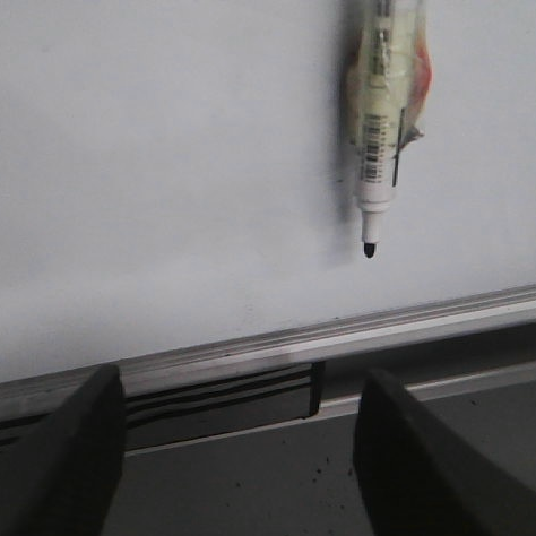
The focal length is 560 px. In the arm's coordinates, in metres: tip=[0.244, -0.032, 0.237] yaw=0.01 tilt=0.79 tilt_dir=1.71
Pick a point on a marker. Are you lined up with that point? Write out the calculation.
Marker: pixel (383, 126)
Spot straight below the gripper: (291, 496)
Offset right in the image: about 0.041 m
Offset up in the image: about 0.096 m
Image right, in the arm's axes = (cos(yaw), sin(yaw)) = (cos(0.01), sin(0.01)) = (1.000, 0.010)
Image up, in the arm's axes = (-sin(yaw), cos(yaw)) = (-0.010, 1.000)
Move = offset right * image right + offset up * image up = 0.041 * (1.000, 0.010) + 0.096 * (-0.010, 1.000) = (0.040, 0.096) m
New position = tip + move = (0.244, -0.032) + (0.040, 0.096) = (0.284, 0.064) m
Distance to move = sqrt(0.040^2 + 0.096^2) = 0.104 m
Lined up (within 0.02 m)? 0.104 >= 0.02, so no
